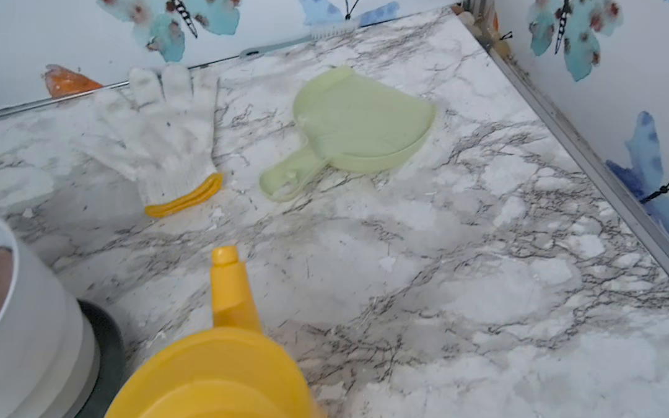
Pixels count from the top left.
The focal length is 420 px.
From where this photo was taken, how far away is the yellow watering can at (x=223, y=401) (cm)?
18.4
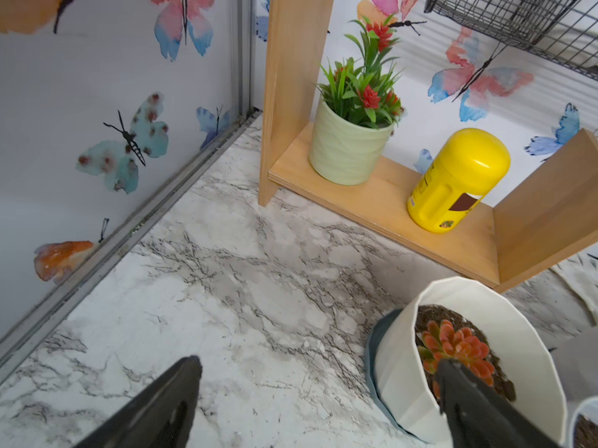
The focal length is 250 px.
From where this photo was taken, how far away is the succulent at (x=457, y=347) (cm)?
21.3
